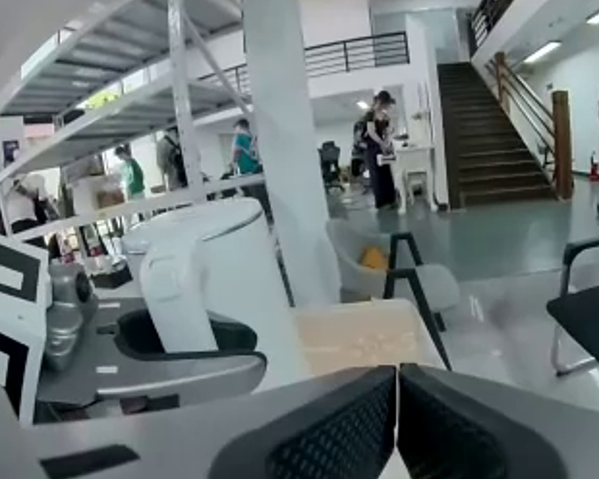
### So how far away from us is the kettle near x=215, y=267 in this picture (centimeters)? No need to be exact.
That's 22 centimeters.

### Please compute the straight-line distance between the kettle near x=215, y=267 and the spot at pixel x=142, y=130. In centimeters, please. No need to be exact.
I get 189 centimeters.

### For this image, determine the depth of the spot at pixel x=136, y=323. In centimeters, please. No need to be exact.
About 19 centimeters.

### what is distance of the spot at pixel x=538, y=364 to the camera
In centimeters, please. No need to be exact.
Approximately 98 centimeters.

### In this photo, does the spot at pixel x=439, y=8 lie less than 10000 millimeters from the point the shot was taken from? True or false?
true

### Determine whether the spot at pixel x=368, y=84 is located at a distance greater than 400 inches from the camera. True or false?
false

